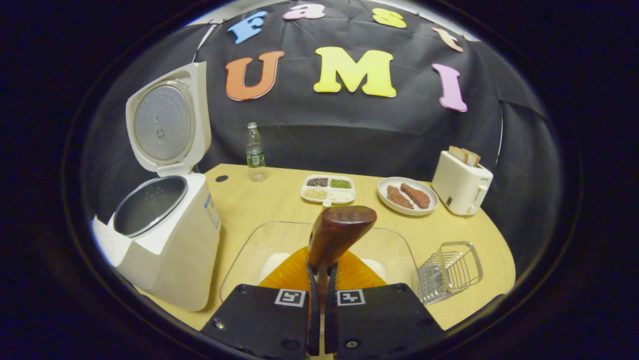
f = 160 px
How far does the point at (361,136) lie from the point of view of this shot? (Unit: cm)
Its depth is about 61.9 centimeters.
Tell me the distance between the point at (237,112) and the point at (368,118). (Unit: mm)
I get 596 millimeters.
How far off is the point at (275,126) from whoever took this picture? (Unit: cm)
It's 63.8 centimeters away.
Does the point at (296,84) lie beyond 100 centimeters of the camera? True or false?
false
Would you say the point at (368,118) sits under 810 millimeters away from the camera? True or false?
true
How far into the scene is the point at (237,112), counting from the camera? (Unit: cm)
Roughly 61.6 centimeters from the viewpoint.
